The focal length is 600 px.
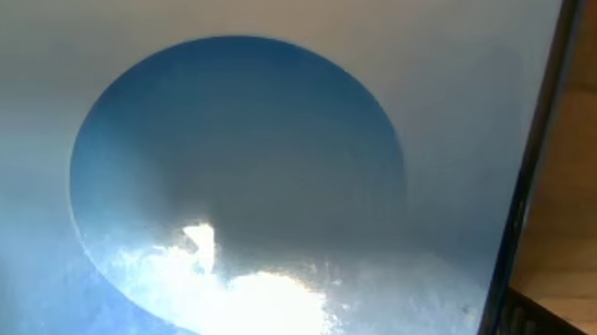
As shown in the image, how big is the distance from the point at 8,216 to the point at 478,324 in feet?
0.217

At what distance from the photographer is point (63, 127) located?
7.0 cm

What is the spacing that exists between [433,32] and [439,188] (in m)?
0.020

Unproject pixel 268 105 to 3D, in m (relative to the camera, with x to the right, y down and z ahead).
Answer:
(-0.004, -0.007, 0.071)

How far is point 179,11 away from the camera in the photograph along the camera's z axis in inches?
2.55

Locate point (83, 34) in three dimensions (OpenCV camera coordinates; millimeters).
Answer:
(-24, -15, 65)

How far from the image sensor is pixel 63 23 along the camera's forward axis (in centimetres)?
6.4

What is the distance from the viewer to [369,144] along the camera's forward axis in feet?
0.245

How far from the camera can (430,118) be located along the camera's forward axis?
0.074 meters

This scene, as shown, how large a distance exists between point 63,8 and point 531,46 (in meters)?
0.054

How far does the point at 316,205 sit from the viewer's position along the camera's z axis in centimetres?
7.8

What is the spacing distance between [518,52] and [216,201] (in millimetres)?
40

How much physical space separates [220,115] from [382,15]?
2.2 cm

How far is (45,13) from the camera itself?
0.208 feet

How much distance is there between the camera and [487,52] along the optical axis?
0.232ft

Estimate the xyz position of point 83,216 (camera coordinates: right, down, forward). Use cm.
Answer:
(-2.8, 0.6, 7.6)

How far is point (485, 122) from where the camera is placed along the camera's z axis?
7.5 centimetres

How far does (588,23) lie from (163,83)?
55 millimetres
